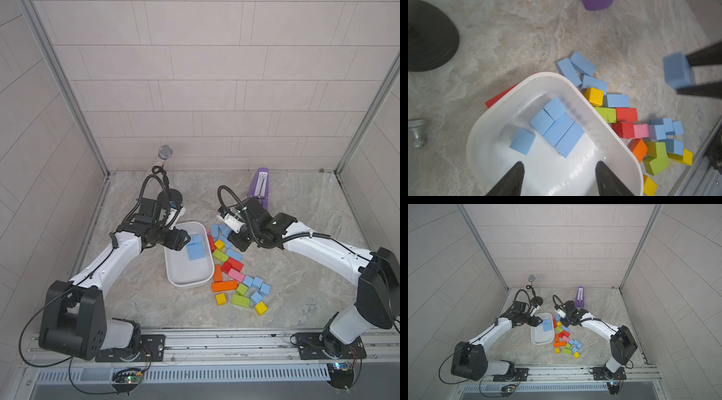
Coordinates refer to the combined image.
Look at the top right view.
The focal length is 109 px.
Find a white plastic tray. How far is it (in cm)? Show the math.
Position in the image: (547, 75)
Edge pixels: (469, 134), (615, 134)
Size in the image = 615 - 469 = 146 px
Physical size: about 19.4 cm
Depth = focal length * physical size / size in the image = 109 * 19.4 / 146 = 14.5 cm
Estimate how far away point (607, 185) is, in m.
0.071
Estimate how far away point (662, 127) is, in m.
0.245
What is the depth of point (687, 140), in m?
0.301
